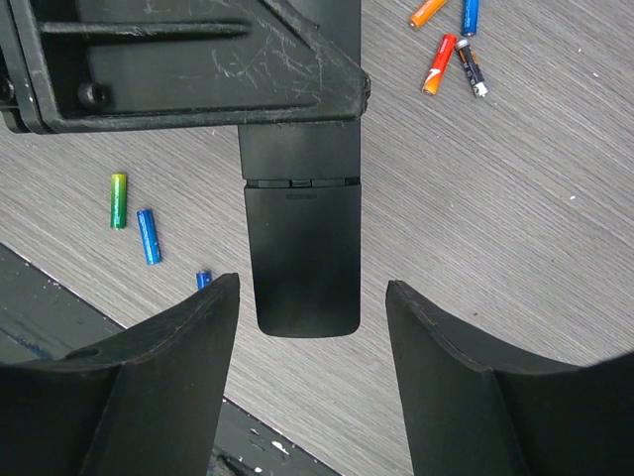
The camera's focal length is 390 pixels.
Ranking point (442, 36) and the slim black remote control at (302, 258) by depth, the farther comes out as point (442, 36).
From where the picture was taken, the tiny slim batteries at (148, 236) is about 0.30 m away.
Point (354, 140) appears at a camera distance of 0.12 m.
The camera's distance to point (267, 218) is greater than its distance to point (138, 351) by 0.05 m.
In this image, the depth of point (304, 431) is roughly 0.32 m.
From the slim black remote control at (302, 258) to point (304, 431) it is 0.24 m.
